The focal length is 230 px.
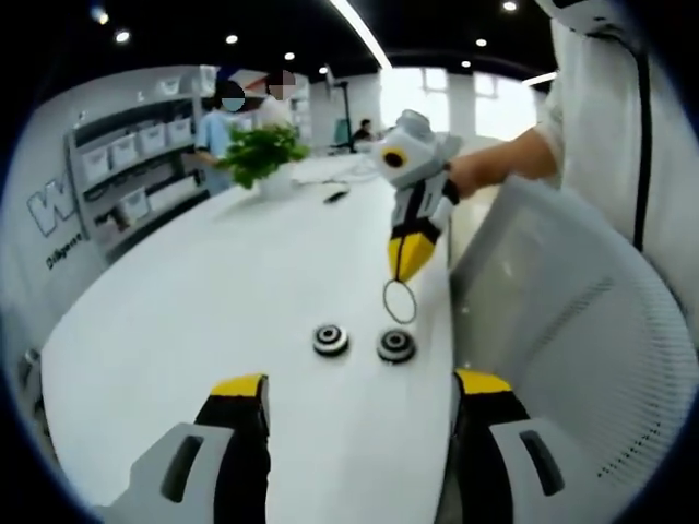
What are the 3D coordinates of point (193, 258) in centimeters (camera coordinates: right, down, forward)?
(-41.8, -2.6, 49.7)

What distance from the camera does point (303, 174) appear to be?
1.218 m

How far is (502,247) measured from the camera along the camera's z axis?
26.6cm

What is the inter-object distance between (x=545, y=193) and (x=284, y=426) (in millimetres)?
379

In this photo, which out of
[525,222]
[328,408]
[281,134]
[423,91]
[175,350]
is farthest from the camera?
[423,91]

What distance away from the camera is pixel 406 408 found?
0.191 meters

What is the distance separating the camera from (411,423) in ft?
0.585

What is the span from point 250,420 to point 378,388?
17.4 centimetres

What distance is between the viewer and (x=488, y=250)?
0.972ft

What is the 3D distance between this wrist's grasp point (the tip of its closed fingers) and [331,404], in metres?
0.119

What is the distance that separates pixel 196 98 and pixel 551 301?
9.323ft

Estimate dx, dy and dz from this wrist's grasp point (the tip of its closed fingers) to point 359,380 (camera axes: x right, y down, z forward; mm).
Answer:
(2, 60, 109)

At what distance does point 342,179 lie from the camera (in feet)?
3.249

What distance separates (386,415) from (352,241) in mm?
350

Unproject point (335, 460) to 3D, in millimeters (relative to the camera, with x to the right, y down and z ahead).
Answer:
(-17, 169, 152)

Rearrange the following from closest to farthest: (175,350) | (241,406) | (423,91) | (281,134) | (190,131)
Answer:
(241,406)
(175,350)
(281,134)
(190,131)
(423,91)

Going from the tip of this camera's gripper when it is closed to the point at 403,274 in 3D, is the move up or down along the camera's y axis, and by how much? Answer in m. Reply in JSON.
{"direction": "up", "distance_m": 0.052}

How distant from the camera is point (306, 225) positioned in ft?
1.887

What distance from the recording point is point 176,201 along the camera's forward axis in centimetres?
180.9

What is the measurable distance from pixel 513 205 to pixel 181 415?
0.494 m

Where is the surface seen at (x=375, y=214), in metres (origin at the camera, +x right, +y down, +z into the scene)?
(0.053, -0.141, 0.596)

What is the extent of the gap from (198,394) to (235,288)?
20.9 cm

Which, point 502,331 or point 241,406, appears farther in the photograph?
point 502,331

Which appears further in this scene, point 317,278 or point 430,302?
point 317,278

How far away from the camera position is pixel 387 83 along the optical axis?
3836 mm

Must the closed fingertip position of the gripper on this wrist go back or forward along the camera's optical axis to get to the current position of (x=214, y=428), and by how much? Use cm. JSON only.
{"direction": "back", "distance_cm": 6.2}

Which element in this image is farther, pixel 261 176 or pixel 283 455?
pixel 261 176
